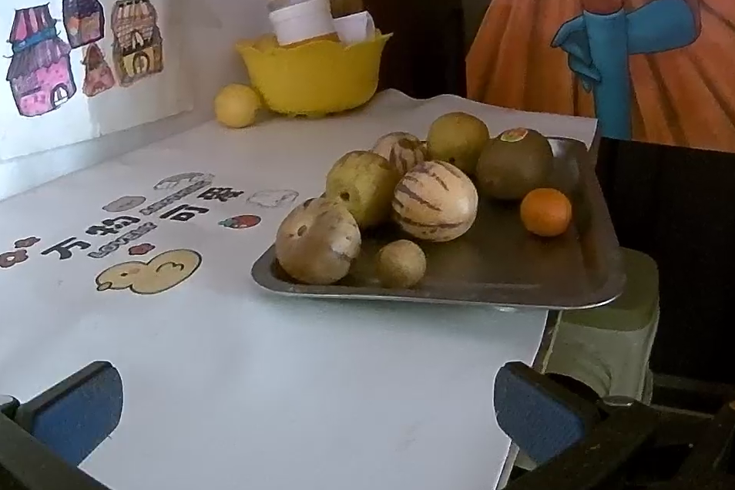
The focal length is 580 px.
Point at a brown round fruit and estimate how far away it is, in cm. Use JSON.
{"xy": [436, 199], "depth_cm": 34.0}
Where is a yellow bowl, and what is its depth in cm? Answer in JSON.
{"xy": [316, 78], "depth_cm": 70.0}
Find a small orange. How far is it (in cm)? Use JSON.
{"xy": [547, 209], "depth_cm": 33.7}
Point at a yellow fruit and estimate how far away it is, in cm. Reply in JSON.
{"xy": [239, 102], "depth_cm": 71.2}
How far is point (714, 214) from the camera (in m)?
0.83
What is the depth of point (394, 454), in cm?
20.3
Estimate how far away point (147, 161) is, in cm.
61.8
